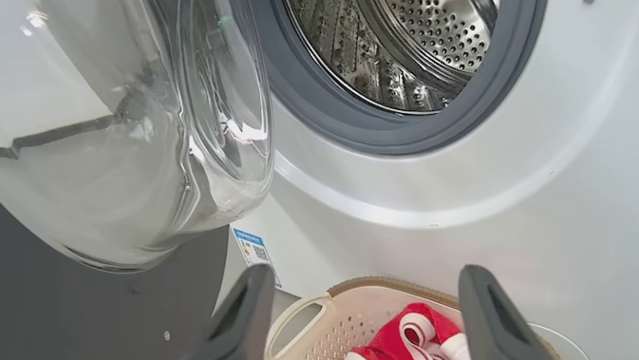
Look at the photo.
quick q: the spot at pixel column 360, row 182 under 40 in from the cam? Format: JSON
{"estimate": true}
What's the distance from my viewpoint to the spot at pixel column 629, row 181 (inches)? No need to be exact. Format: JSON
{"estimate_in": 13}
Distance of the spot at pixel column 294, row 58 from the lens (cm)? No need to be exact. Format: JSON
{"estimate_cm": 55}
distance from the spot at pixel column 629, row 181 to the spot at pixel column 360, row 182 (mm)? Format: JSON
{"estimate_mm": 276}
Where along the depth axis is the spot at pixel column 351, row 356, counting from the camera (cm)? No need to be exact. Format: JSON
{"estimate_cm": 52}
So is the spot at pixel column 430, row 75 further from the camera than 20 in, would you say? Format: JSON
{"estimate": true}
